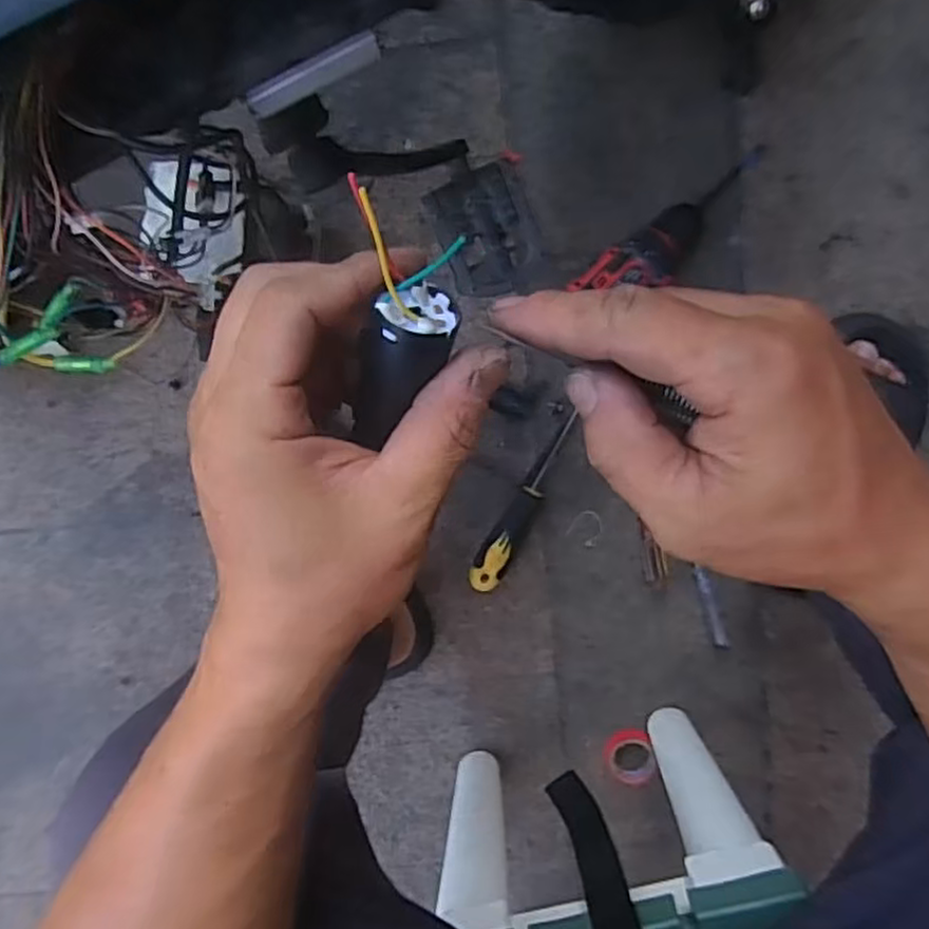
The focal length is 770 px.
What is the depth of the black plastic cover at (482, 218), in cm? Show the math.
Opposite edges: (467, 169), (509, 293)
Real size ≈ 9.6 cm
Apparent size = sqrt((509 - 467)^2 + (293 - 169)^2) = 131 px
Depth = focal length * real size / apparent size = 770 * 9.6 / 131 = 56.4 cm
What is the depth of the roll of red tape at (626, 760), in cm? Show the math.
Opposite edges: (630, 728), (630, 786)
Real size ≈ 5.8 cm
Apparent size = 786 - 728 = 58 px
Depth = focal length * real size / apparent size = 770 * 5.8 / 58 = 77.0 cm
